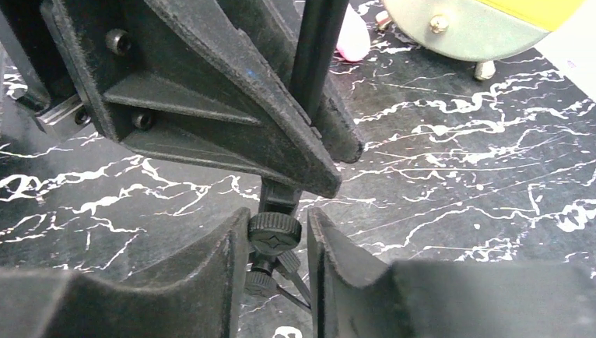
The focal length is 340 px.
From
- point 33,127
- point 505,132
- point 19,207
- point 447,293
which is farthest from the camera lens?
point 505,132

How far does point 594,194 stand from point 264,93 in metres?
0.43

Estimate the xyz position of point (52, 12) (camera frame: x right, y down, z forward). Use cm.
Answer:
(-6.5, -4.1, 8.9)

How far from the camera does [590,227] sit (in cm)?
34.3

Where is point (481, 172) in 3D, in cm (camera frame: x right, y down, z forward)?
(19.8, 0.4, 36.6)

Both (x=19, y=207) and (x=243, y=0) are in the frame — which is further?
(x=19, y=207)

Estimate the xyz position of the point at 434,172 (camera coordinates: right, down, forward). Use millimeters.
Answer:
(144, 4, 358)

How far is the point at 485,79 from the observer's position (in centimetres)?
45.8

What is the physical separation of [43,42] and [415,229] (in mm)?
302

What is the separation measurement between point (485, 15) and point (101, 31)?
420 mm

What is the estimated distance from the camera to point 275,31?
4.09 inches

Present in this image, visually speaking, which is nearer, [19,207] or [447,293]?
[447,293]

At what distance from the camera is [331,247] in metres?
0.09

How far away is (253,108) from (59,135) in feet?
0.21

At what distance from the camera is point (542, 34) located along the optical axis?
1.203 feet

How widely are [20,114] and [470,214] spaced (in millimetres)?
463

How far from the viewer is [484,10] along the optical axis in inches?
15.05

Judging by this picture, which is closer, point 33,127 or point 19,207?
point 19,207

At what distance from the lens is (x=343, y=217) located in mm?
314

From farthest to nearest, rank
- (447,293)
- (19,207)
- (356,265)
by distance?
(19,207)
(356,265)
(447,293)

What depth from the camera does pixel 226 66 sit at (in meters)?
0.09

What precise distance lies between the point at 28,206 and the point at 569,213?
0.52 metres

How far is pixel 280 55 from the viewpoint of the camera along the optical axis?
0.354ft
